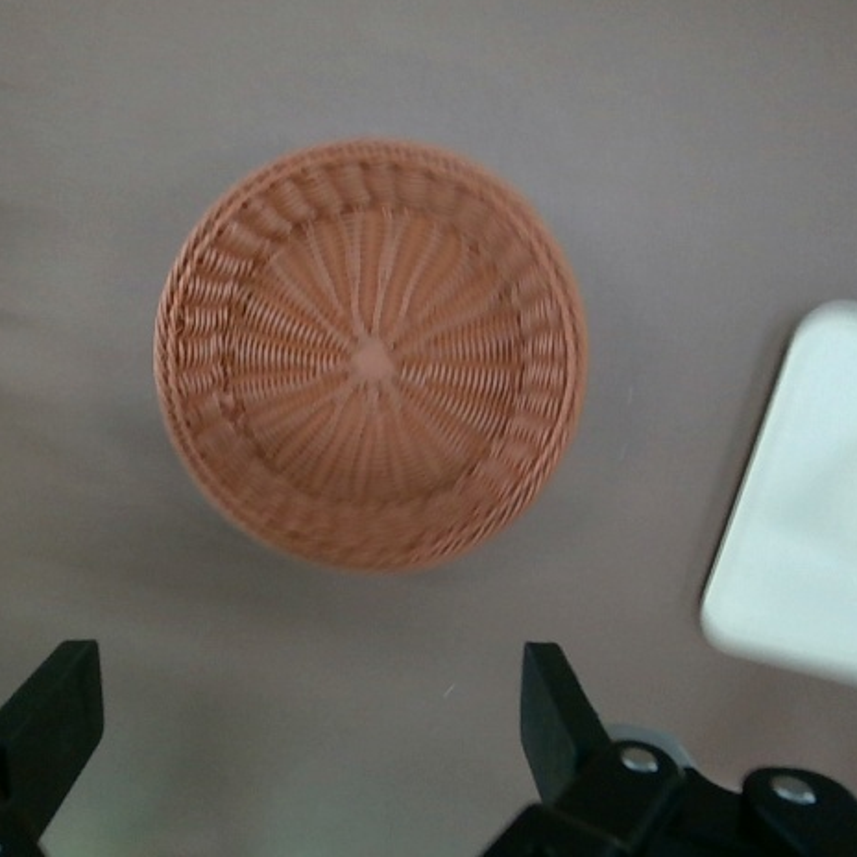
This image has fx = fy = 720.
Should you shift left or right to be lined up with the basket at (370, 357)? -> Right.
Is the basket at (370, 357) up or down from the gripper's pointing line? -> Up.
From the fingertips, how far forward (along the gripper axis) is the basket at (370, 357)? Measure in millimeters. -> 373 mm.
